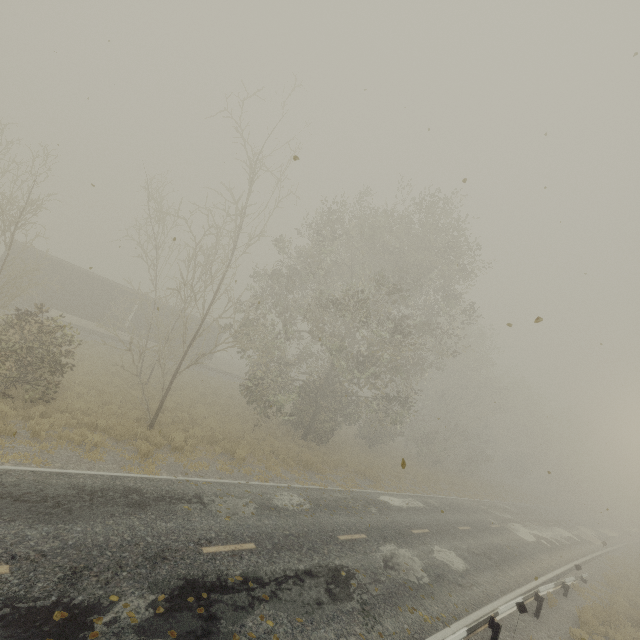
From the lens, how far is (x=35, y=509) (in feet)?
22.2

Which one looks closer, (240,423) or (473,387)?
(240,423)

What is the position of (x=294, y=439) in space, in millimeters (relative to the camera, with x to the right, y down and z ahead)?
(-1813, 8496, 22750)

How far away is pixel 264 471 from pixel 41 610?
1028cm

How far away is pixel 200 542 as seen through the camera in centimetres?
780

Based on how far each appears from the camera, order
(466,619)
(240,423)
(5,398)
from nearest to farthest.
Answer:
(466,619) < (5,398) < (240,423)

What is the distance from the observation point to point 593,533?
34781mm

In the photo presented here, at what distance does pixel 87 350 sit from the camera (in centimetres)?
2294

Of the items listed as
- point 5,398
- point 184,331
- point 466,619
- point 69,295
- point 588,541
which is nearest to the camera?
point 466,619

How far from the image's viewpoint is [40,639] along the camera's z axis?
451 cm

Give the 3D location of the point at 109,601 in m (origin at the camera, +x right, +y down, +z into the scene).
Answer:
(-3.58, 4.79, 5.45)

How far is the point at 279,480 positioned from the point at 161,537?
7.54 metres

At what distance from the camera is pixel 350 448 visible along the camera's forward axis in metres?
25.5

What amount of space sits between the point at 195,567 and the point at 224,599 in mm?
962

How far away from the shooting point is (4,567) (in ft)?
17.3

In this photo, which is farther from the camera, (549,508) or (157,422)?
(549,508)

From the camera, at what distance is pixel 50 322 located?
11.8 meters

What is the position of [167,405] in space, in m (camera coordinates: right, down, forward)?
(-8.54, 4.79, 17.92)

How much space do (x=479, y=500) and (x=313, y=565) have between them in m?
25.1

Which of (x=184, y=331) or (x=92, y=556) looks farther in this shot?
(x=184, y=331)

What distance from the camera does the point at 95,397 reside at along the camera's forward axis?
1467 cm
